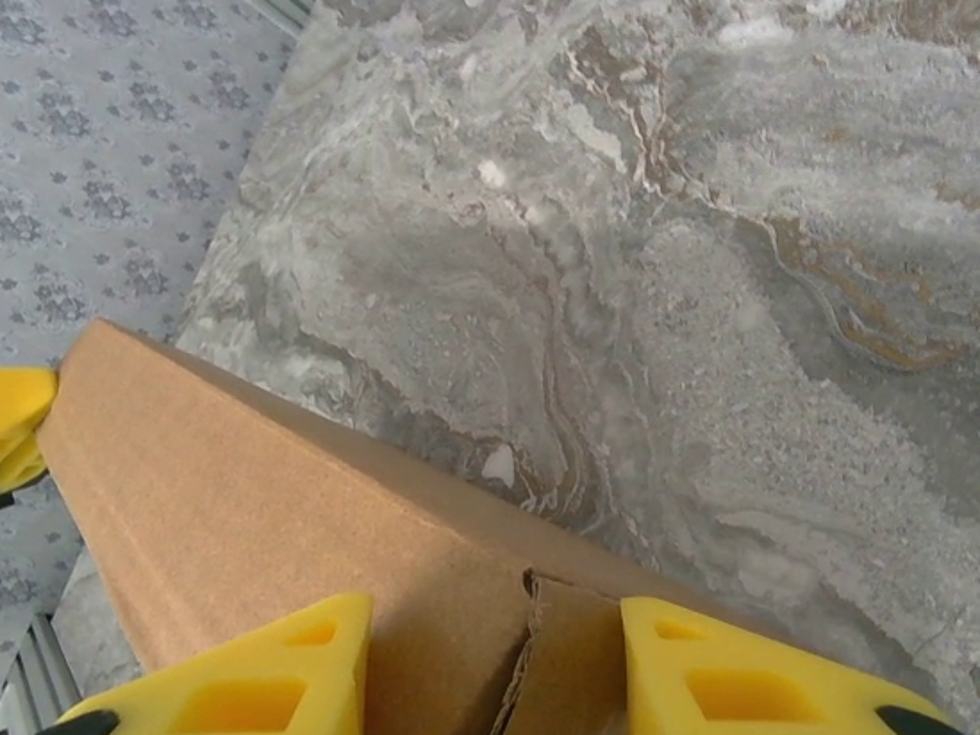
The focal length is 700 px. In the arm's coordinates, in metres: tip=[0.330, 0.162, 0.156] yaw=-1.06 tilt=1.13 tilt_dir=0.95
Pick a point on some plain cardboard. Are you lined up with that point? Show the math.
Plain cardboard: pixel (227, 507)
Going straight down, the gripper lands at: (497, 633)
Offset right in the image ≈ -0.068 m
Offset up in the image ≈ 0.032 m
Image right, in the arm's axes = (cos(yaw), sin(yaw)) = (cos(-1.06), sin(-1.06)) = (0.489, -0.872)
Image up, in the arm's axes = (-sin(yaw), cos(yaw)) = (0.872, 0.489)
Move = offset right × image right + offset up × image up = -0.068 × (0.489, -0.872) + 0.032 × (0.872, 0.489) = (-0.005, 0.075) m
Goal = tip + move = (0.330, 0.162) + (-0.005, 0.075) = (0.325, 0.237) m
Distance to move = √((-0.005)² + 0.075²) = 0.075 m
Lined up (within 0.02 m)? 0.075 ≥ 0.02, so no
